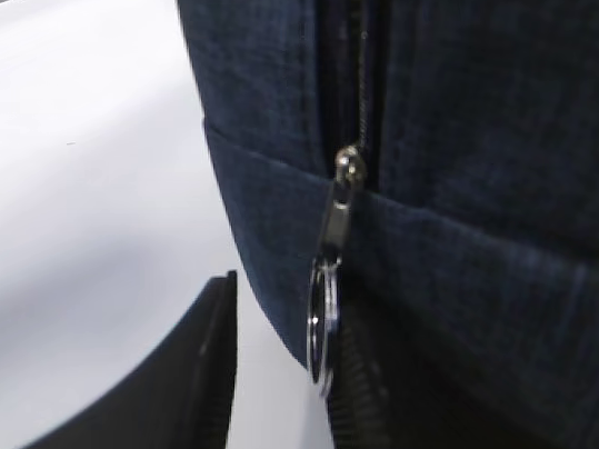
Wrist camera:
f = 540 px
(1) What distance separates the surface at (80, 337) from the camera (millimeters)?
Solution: 201 mm
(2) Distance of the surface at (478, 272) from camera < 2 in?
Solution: No
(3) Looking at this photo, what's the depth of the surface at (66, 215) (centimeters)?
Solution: 26.4 cm
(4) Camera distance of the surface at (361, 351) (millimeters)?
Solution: 87 mm
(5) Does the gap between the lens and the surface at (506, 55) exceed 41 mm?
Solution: Yes
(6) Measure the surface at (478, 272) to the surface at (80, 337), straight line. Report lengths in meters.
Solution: 0.156 m
